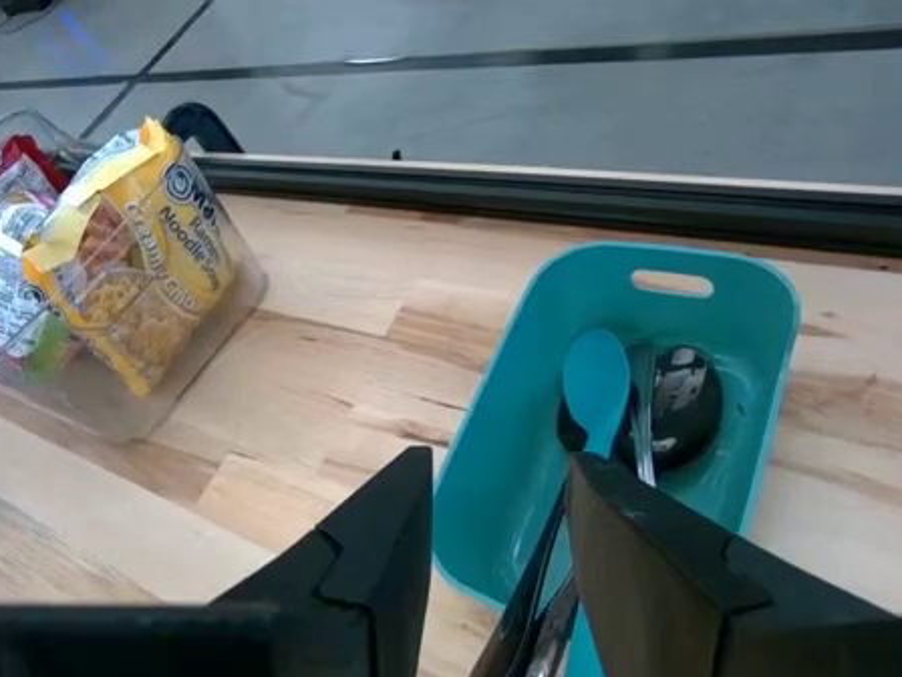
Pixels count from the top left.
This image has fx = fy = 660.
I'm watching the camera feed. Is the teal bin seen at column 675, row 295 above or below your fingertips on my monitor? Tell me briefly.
The teal bin seen at column 675, row 295 appears above the fingertips in the image.
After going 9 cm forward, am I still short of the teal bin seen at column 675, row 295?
Yep
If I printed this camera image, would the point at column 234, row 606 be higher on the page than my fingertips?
Nope.
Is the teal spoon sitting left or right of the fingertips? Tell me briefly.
For the teal spoon, it's right.
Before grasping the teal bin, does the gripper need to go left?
Nope
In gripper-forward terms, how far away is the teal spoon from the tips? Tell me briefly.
About 17.6 cm.
